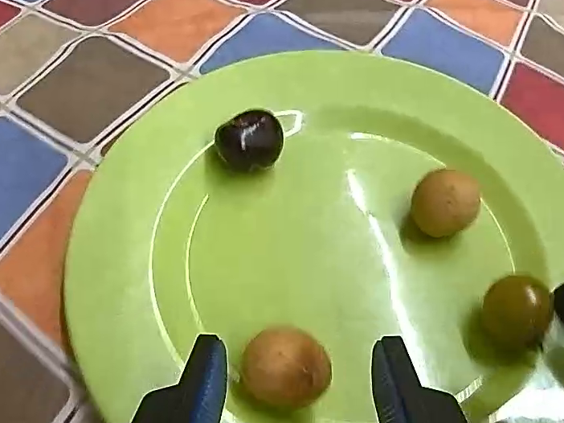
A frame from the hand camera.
**Question:** Set the gripper width for the small dark fruit @ (248, 144): how wide is it (cm)? Reply in plain English.
**Answer:** 2.8 centimeters wide.

**Question:** Find the distance between the green plate @ (181, 245) and the small tan fruit @ (445, 202). In cm, please. Reply in plain English.
**Answer:** Approximately 10.3 centimeters.

**Question:** What's the depth to the small tan fruit @ (445, 202) (cm)? Reply in plain English.
**Answer:** 18.6 centimeters, roughly.

**Question:** Quick one: depth of the small dark fruit @ (248, 144) (cm)? Reply in plain English.
**Answer:** Depth: 19.5 centimeters.

